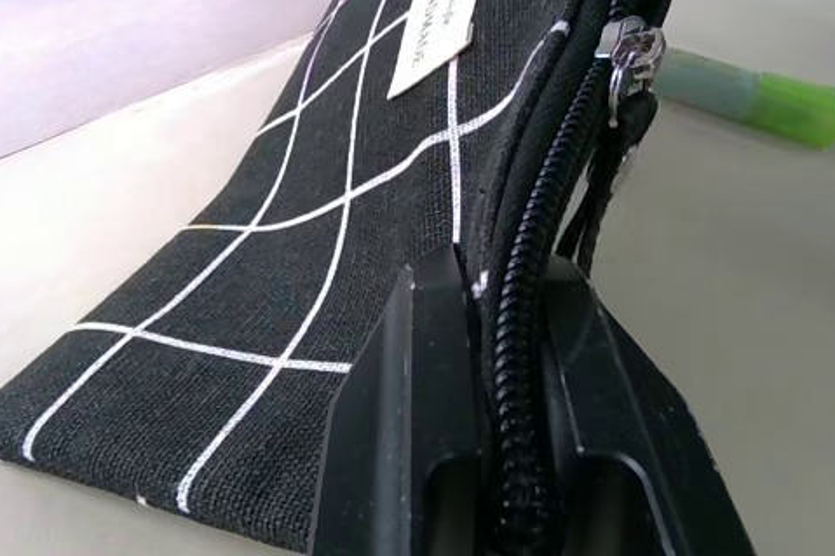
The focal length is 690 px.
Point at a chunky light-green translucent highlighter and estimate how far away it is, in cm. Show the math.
Location: (748, 98)
Endpoints: (744, 125), (756, 72)
Size in pixels = sqrt((756 - 744)^2 + (125 - 72)^2) = 54 px
Actual size: about 2.0 cm
Distance from the camera = focal length * actual size / size in pixels = 690 * 2.0 / 54 = 25.6 cm
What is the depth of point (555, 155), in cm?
8.0
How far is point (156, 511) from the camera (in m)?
0.112
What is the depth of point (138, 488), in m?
0.112
